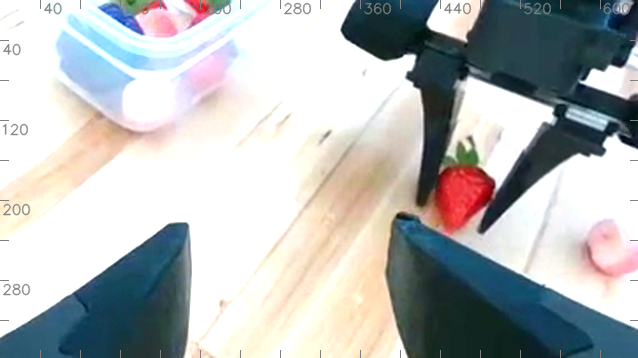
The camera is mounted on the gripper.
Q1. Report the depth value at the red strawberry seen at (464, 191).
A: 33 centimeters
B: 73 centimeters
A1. A

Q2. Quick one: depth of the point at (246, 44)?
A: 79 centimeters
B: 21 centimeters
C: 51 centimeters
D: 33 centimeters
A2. D

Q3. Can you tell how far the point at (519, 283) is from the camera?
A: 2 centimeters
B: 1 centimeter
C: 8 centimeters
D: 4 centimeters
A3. C

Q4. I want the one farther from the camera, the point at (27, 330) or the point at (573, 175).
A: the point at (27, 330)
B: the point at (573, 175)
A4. B

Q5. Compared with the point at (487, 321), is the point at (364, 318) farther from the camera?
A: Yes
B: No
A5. A

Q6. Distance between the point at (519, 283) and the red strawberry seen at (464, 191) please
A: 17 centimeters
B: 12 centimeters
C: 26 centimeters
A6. C

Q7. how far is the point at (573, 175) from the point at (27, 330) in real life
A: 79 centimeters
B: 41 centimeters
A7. B

